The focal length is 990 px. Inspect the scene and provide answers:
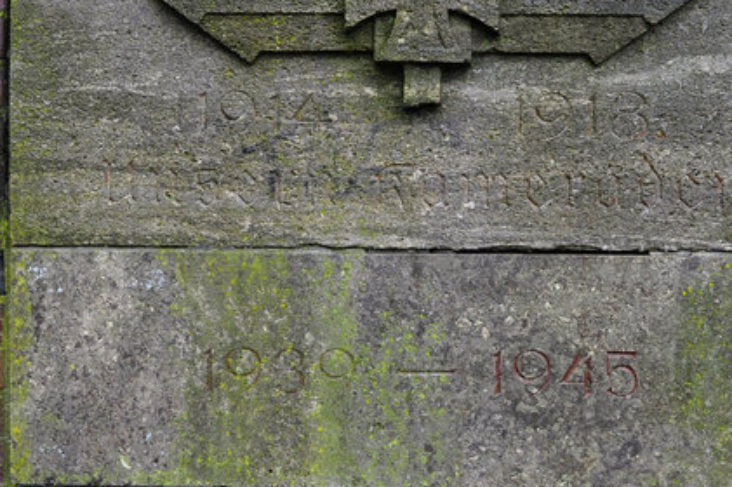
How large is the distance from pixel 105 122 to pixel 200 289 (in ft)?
1.29

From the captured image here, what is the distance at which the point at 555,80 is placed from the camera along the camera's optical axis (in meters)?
1.99

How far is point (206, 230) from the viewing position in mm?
2065

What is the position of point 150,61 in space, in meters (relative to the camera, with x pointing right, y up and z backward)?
(-0.44, 0.37, -2.04)

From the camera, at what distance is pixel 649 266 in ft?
6.55

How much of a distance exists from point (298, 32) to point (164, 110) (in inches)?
12.5

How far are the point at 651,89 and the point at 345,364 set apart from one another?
838 millimetres

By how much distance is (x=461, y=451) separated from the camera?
206 cm

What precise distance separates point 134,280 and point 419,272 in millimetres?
584

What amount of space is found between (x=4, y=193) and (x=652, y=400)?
55.1 inches

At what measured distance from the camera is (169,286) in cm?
207

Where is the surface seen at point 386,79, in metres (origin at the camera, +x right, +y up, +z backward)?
(0.04, 0.34, -2.02)

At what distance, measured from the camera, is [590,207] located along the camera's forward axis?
2.00m

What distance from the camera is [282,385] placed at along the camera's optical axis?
2074 mm

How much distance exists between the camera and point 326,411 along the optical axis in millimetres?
2077

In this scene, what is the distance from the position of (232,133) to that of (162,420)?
0.61 meters

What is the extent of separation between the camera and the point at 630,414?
2.03 m

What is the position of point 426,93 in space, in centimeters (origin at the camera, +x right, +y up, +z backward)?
(12, 30, -198)
